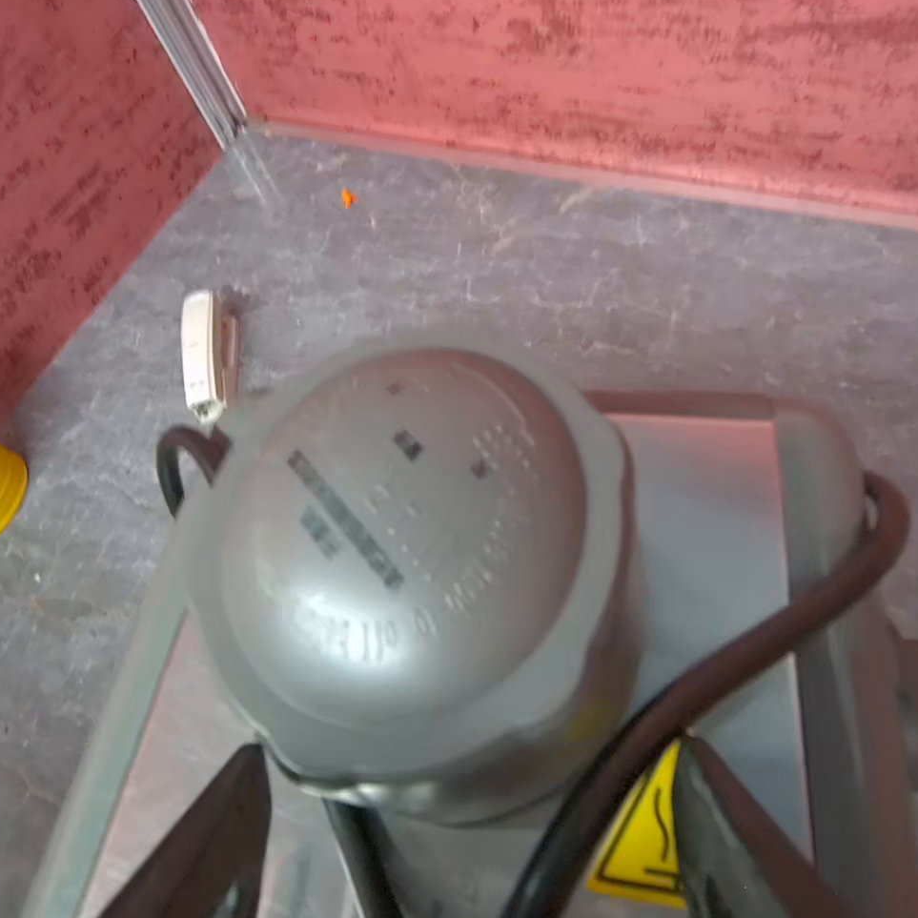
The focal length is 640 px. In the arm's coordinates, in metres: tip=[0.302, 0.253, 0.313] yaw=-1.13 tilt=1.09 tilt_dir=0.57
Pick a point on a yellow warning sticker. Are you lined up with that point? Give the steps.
Yellow warning sticker: at (635, 872)
Going straight down, the gripper lands at: (464, 784)
Offset right in the picture ≈ 0.022 m
Offset up in the picture ≈ -0.009 m
Picture right, in the arm's axes = (cos(yaw), sin(yaw)) = (cos(-1.13), sin(-1.13)) = (0.427, -0.904)
Picture up, in the arm's axes = (-sin(yaw), cos(yaw)) = (0.904, 0.427)
Move = offset right × picture right + offset up × picture up = 0.022 × (0.427, -0.904) + (-0.009) × (0.904, 0.427) = (0.001, -0.024) m
New position = tip + move = (0.302, 0.253) + (0.001, -0.024) = (0.303, 0.229) m
Length of the move = √(0.001² + (-0.024)²) = 0.024 m
Lined up (within 0.02 m)? 0.024 ≥ 0.02, so no
